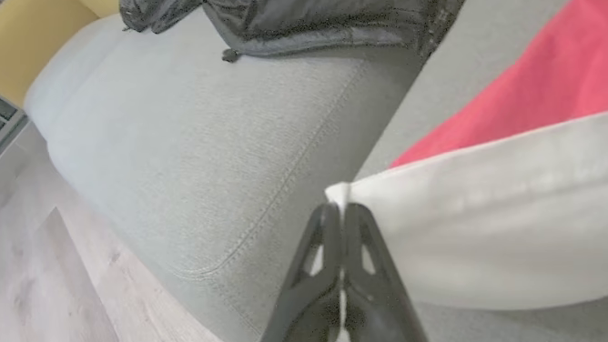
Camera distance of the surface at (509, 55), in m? About 0.263 m.
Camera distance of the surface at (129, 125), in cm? The surface at (129, 125) sits about 70.6 cm away.
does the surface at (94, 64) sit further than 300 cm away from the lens no
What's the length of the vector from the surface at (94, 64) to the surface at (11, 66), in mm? It's about 1424 mm.
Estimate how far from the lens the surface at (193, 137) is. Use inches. The surface at (193, 137) sits about 21.0 in away.
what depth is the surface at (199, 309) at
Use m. Depth: 0.462 m.
